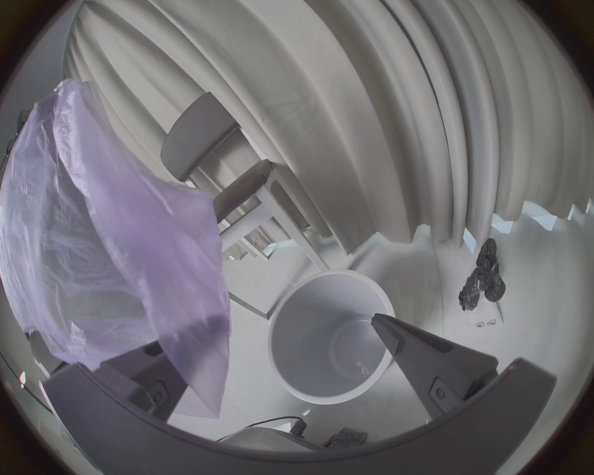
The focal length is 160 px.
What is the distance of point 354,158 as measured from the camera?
1.272 feet

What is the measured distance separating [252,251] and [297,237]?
579 mm

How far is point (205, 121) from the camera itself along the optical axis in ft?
1.544

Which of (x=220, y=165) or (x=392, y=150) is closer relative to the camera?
(x=392, y=150)

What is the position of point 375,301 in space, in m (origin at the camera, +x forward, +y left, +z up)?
(0.254, -0.140, -0.112)

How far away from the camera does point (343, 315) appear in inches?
15.57

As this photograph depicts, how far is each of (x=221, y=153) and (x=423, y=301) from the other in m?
0.884

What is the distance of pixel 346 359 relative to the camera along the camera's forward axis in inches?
14.14

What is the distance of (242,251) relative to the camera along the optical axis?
1.064 meters

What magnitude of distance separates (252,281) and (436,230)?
85.3 centimetres

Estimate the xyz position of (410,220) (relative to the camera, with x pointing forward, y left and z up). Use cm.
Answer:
(40.8, -33.1, 4.9)

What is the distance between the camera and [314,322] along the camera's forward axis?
0.370 m

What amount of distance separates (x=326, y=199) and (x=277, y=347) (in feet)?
1.282

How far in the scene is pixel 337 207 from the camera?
47.8 centimetres

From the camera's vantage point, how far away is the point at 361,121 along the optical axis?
10.92 inches

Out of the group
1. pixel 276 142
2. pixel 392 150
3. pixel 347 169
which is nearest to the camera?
pixel 392 150

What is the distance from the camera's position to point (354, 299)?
0.336 meters

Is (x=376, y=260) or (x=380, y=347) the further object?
(x=376, y=260)

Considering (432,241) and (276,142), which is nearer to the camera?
(276,142)

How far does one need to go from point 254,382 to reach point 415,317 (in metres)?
0.555

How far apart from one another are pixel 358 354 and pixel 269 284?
50.9 cm

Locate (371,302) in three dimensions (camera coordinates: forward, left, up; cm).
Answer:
(28.5, -14.8, -12.8)

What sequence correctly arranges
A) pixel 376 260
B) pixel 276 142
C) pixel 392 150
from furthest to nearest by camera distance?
1. pixel 376 260
2. pixel 276 142
3. pixel 392 150
